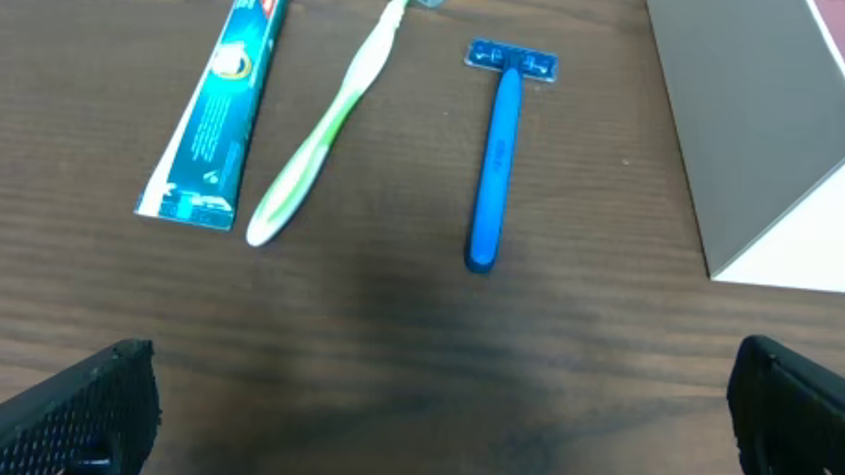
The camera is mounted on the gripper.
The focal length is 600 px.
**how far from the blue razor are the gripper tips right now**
20.5 centimetres

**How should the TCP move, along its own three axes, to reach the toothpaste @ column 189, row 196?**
left by 8.8 centimetres; down by 3.6 centimetres; forward by 11.9 centimetres

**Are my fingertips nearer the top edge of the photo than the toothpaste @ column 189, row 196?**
no

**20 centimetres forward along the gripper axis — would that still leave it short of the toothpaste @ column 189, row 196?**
no

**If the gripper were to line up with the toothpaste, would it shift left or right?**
left

